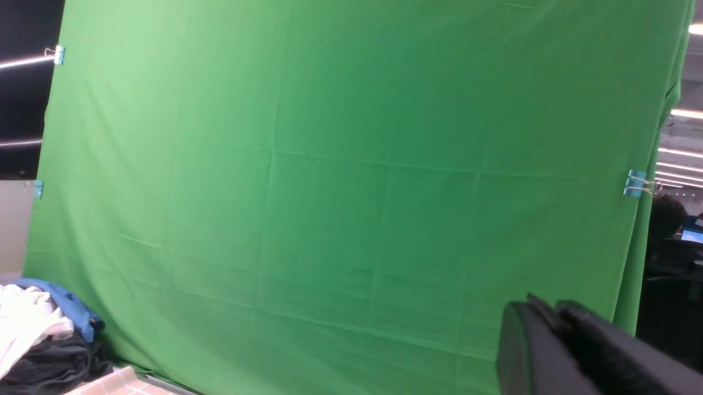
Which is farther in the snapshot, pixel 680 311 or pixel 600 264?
pixel 680 311

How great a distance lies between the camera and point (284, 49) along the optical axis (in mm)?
756

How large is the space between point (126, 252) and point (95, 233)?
0.078 m

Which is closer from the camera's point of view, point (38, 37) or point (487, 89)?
point (487, 89)

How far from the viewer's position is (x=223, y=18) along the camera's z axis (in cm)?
79.7

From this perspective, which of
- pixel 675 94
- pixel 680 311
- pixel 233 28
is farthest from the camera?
pixel 680 311

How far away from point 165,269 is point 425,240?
454mm

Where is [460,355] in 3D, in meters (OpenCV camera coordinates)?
(0.135, 0.205, 0.686)

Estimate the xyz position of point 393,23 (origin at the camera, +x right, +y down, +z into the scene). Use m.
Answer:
(0.044, -0.254, 0.694)

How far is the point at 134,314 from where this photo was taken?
2.875 ft

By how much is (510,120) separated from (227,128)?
43.5cm

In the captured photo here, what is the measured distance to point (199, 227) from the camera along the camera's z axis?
82.1cm

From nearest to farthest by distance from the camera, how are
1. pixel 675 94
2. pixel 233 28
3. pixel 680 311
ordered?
pixel 675 94 → pixel 233 28 → pixel 680 311

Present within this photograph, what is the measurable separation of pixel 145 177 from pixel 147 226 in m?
0.084

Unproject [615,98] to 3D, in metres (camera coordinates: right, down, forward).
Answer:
(0.310, -0.132, 0.612)

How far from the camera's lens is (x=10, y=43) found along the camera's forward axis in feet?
3.403

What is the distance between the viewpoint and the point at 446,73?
671 millimetres

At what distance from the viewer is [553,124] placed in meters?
0.632

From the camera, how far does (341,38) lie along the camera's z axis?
72.2cm

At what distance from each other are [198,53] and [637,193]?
0.677 metres

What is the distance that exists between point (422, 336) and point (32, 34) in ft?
3.203

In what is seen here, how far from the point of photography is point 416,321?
70.4cm
